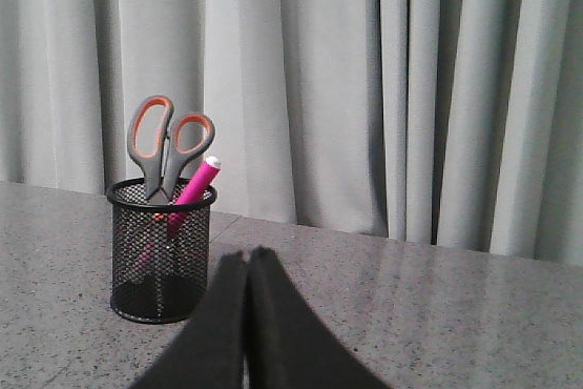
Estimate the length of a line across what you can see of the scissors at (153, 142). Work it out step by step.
True size ≈ 6.2 cm
Edges: (130, 126), (185, 164)
Size in pixels = √((185 - 130)² + (164 - 126)²) = 67 px
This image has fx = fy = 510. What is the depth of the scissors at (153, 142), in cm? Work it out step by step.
Distance = focal length · true size / size in pixels = 510 · 6.2 / 67 = 47.2 cm
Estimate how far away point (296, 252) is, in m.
0.559
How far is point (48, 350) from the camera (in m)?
0.362
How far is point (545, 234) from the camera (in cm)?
59.8
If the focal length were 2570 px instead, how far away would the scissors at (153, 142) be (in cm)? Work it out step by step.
Distance = focal length · true size / size in pixels = 2570 · 6.2 / 67 = 237.8 cm
